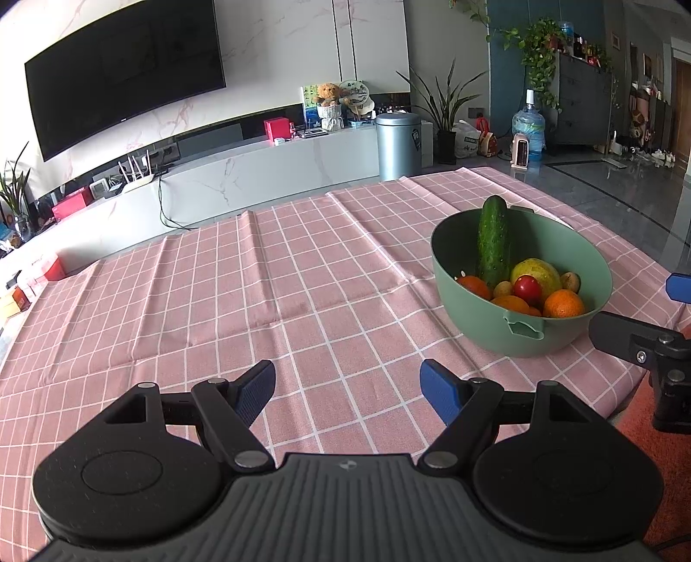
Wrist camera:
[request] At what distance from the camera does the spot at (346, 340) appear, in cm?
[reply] Roughly 32.2 cm from the viewpoint.
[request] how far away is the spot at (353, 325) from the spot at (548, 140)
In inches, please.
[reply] It's about 111.7 in.
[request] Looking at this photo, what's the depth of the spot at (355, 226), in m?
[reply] It's 0.516 m away.
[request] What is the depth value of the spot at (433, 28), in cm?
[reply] 163.2 cm.
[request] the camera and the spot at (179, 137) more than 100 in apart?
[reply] no
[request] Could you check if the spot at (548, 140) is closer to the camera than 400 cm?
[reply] yes
